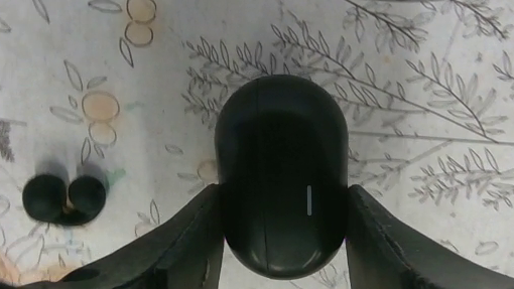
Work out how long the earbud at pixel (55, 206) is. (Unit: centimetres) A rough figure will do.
3 cm
